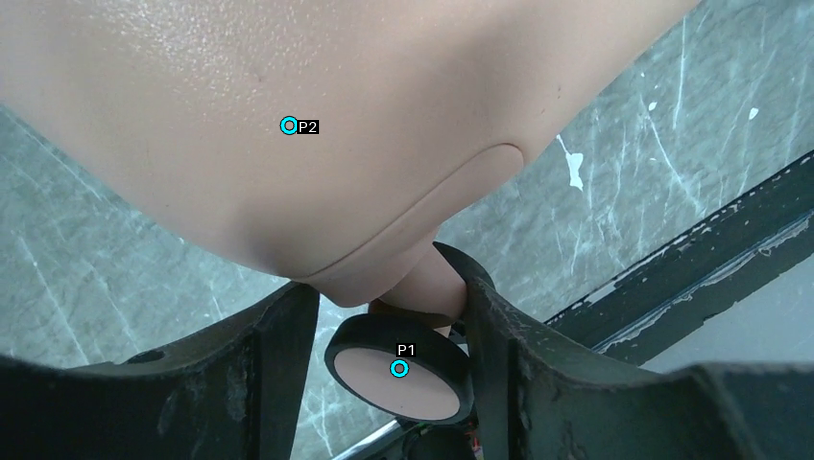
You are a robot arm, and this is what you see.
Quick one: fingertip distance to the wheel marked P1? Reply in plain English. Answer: Distance from the fingertips to the wheel marked P1: 1.2 inches.
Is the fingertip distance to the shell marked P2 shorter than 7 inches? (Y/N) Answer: Y
